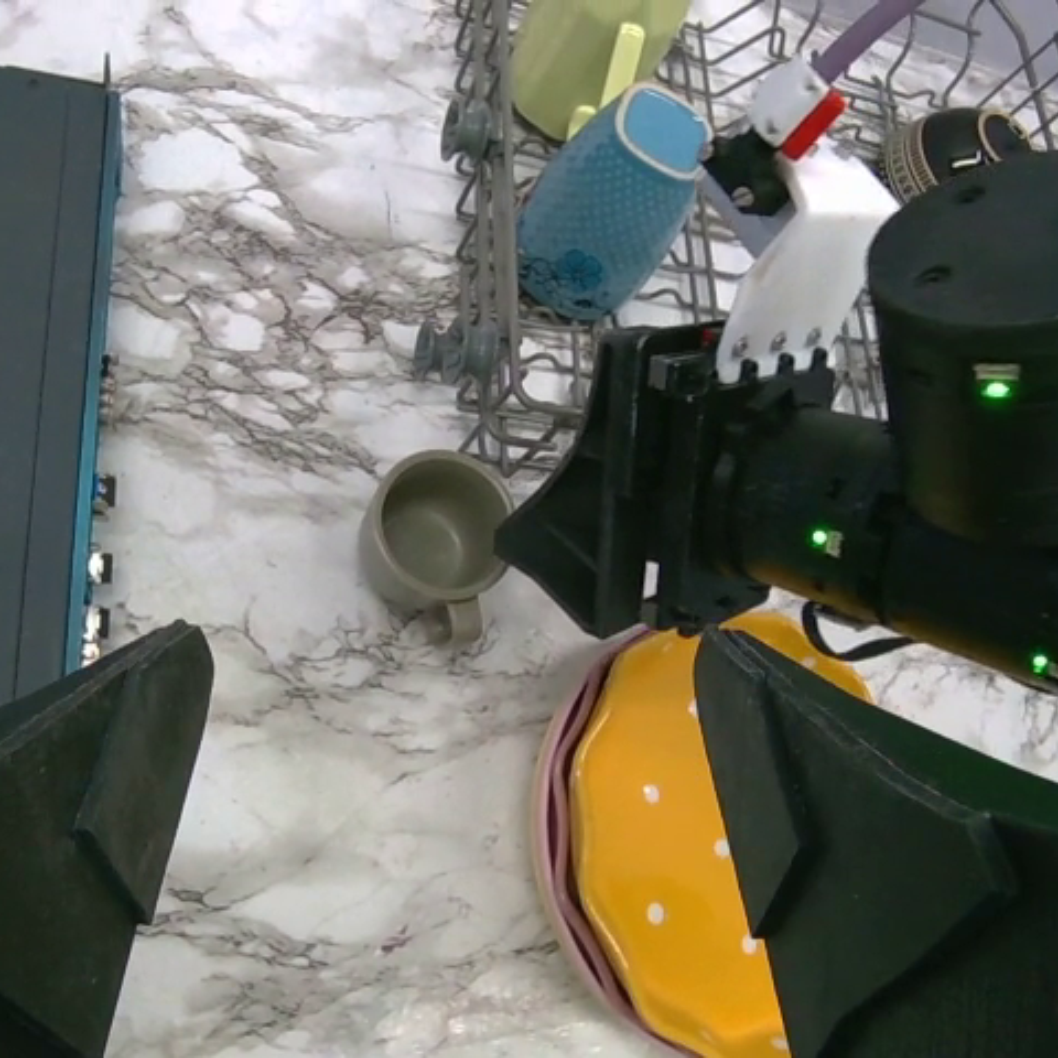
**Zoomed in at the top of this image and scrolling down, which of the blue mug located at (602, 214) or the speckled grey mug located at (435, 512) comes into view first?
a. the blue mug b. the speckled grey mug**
a.

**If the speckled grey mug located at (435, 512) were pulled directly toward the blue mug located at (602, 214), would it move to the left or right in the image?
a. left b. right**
b.

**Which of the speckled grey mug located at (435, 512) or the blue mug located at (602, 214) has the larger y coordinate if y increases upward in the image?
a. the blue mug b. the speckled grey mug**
a.

